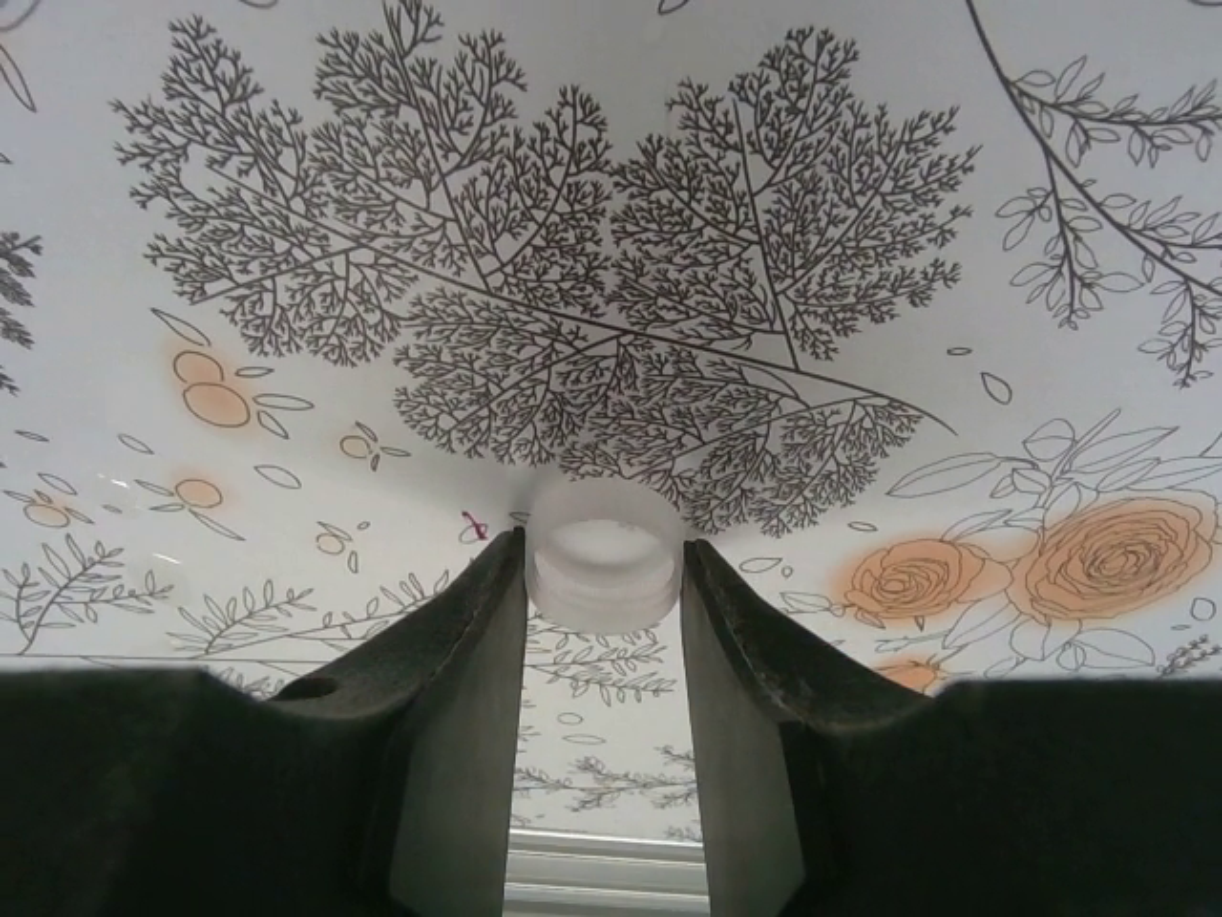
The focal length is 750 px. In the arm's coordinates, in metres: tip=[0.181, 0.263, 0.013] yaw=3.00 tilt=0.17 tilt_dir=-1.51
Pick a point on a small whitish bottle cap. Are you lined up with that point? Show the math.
Small whitish bottle cap: at (602, 554)
Spot straight below the gripper: (605, 552)
Gap right in the picture ≈ -0.001 m
Gap up in the picture ≈ 0.001 m
Picture right, in the arm's axes = (cos(yaw), sin(yaw)) = (cos(3.00), sin(3.00)) = (-0.990, 0.141)
Picture up, in the arm's axes = (-sin(yaw), cos(yaw)) = (-0.141, -0.990)
Move = gap right · picture right + gap up · picture up = -0.001 · (-0.990, 0.141) + 0.001 · (-0.141, -0.990) = (0.001, -0.001) m
New position = tip + move = (0.181, 0.263) + (0.001, -0.001) = (0.182, 0.262) m
Distance to move = √(0.001² + (-0.001)²) = 0.001 m
Lined up (within 0.02 m)? 0.001 < 0.02, so yes
